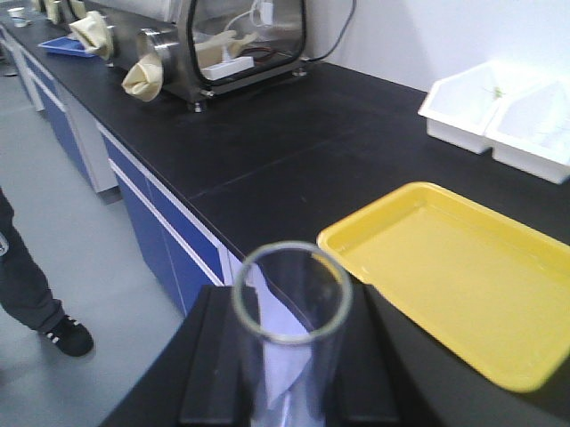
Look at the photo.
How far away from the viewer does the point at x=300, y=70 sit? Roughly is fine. 55 inches
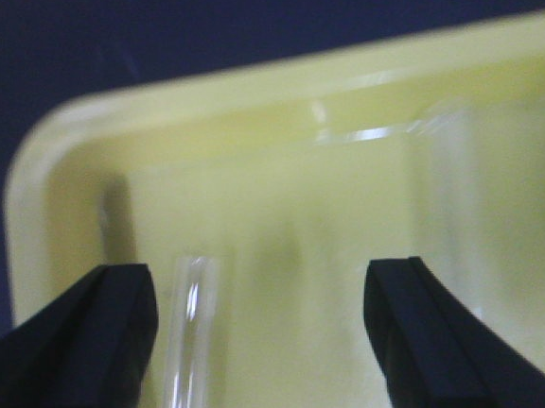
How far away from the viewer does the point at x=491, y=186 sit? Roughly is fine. 8 inches
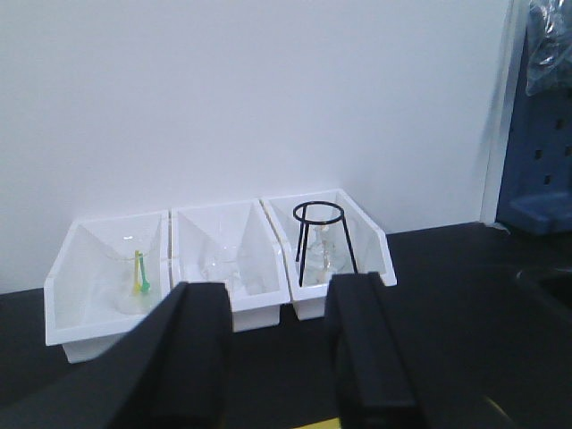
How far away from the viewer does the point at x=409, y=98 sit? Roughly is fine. 31 inches
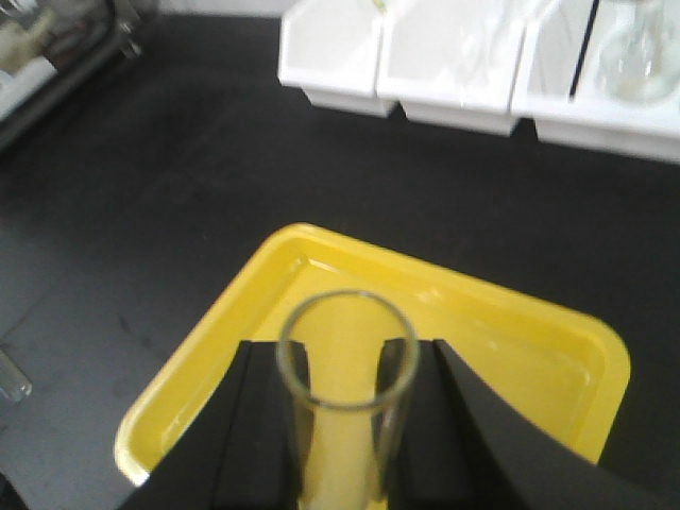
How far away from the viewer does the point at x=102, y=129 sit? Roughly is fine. 35 inches
